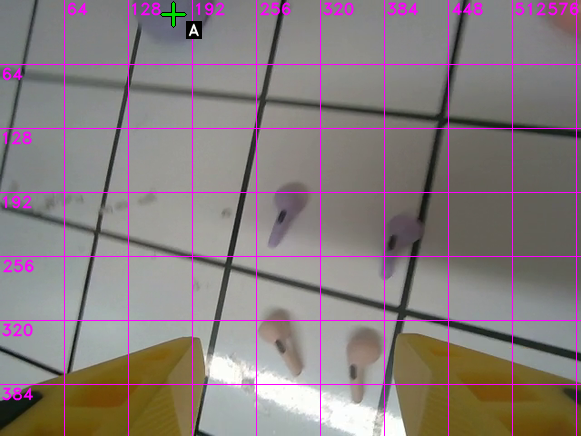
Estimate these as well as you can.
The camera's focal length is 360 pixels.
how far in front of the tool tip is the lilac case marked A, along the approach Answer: 17.6cm.
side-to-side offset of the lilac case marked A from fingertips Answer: Left 7.2cm.
